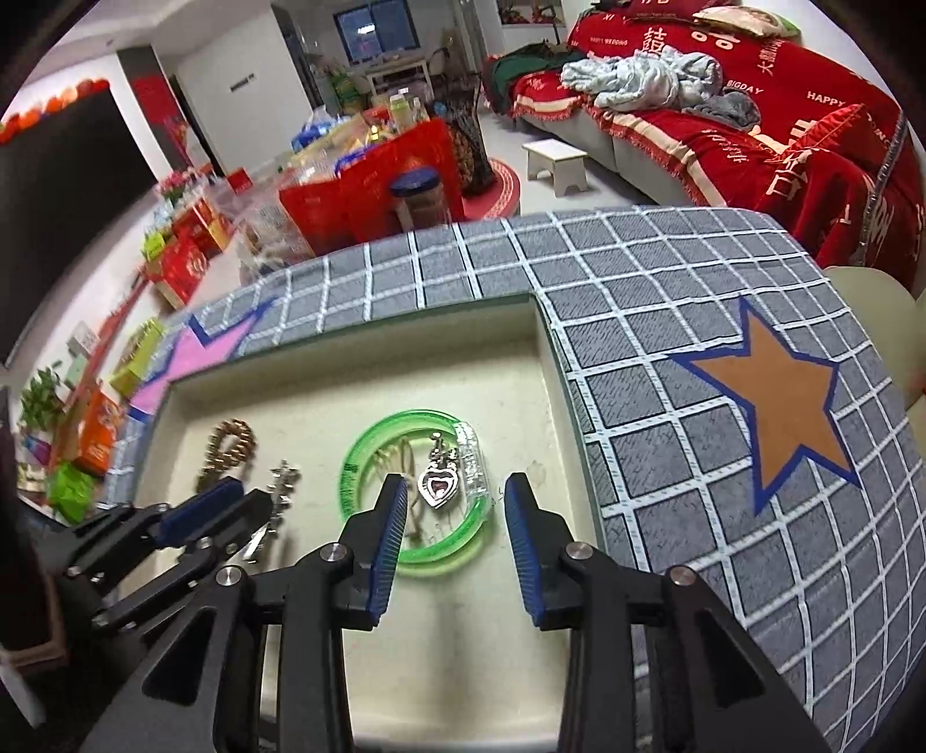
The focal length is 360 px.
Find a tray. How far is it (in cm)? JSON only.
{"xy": [455, 668], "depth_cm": 12.0}
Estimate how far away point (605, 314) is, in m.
0.21
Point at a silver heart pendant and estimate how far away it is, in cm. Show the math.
Pixel: (438, 485)
Endpoints: (422, 496), (455, 471)
Span in pixels = sqrt((455 - 422)^2 + (496 - 471)^2) = 41 px
Physical span: about 2.0 cm
Distance = focal length * physical span / span in pixels = 360 * 2.0 / 41 = 17.6 cm
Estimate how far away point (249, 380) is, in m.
0.22
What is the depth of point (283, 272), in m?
0.32
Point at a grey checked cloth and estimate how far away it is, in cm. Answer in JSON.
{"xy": [693, 497], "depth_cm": 13.9}
